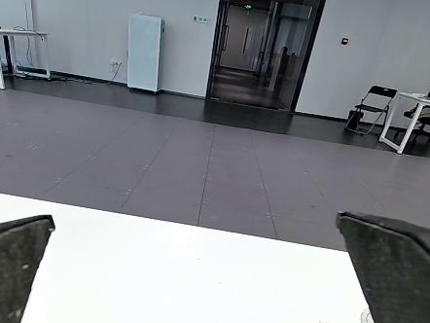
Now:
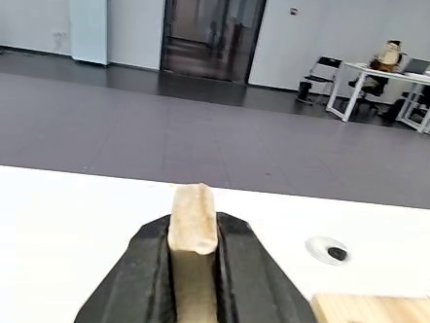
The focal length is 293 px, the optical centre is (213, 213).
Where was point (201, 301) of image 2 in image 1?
out of view
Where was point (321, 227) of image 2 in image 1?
hidden
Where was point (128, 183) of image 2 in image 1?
[162, 227]
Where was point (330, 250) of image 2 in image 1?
out of view
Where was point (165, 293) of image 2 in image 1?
on the gripper
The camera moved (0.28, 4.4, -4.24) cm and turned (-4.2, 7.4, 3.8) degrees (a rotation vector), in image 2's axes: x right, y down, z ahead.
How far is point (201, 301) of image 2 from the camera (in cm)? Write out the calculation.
In image 1: out of view, so can't triangulate
Estimated depth ~ 7.9 cm
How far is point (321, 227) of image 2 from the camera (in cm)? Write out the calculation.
In image 1: hidden, so can't triangulate
Estimated depth ~ 45.4 cm
